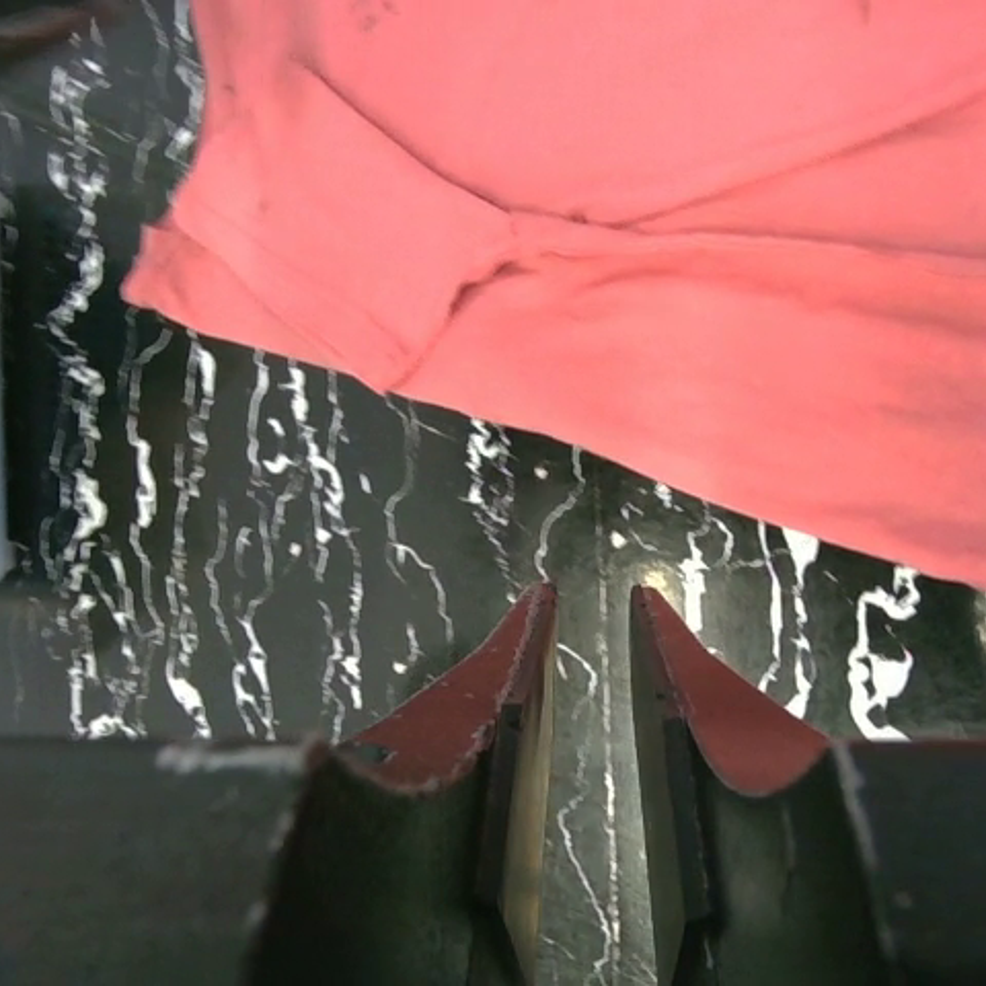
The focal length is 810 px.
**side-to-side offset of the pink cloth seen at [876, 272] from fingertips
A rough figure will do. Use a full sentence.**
Measured sideways from the fingers, the position of the pink cloth is 11 cm right.

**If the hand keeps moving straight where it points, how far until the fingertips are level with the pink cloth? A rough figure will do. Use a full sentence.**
Measured along the approach axis, the fingertips are short of the pink cloth by 18 cm.

